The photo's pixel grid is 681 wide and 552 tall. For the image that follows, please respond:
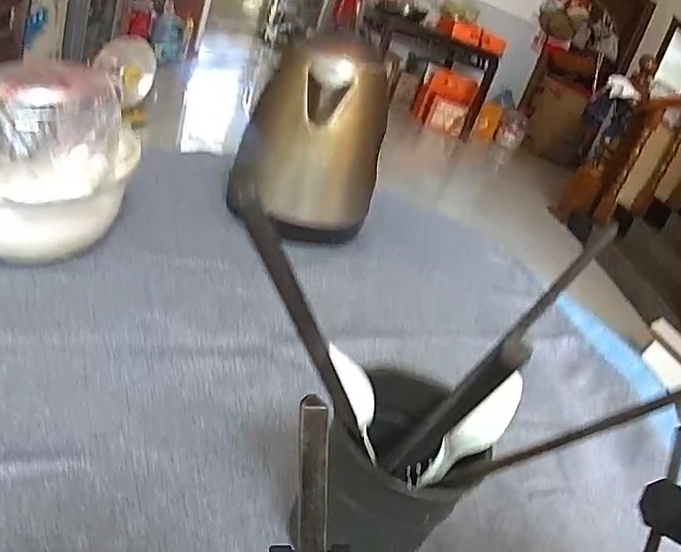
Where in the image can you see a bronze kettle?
[315,139]

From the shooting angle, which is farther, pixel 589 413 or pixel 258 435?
pixel 589 413

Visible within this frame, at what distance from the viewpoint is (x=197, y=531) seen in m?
0.270

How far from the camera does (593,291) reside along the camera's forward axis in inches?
96.14

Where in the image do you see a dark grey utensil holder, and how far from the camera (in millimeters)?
(391, 513), 233 millimeters

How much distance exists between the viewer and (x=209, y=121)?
2.791 meters

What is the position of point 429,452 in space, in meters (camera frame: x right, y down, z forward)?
(0.044, 0.084, 0.252)

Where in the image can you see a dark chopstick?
(313, 467)

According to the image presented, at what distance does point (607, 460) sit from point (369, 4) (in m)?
4.224

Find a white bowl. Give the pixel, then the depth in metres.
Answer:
(35, 210), 0.375 metres

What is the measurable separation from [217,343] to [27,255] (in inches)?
7.16

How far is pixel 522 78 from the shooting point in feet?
15.414

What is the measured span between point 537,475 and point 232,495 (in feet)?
0.797

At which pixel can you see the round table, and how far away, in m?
(17, 432), 0.284 m

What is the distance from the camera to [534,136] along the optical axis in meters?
4.696

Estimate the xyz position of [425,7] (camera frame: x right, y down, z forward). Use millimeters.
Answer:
(709, -2259, 4110)

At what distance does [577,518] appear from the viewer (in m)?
0.366

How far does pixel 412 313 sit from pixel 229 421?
24.1 cm

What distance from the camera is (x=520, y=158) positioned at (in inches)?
169.76

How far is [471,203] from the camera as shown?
9.423 feet

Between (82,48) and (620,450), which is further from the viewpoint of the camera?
(82,48)

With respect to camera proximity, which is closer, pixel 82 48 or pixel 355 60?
pixel 355 60
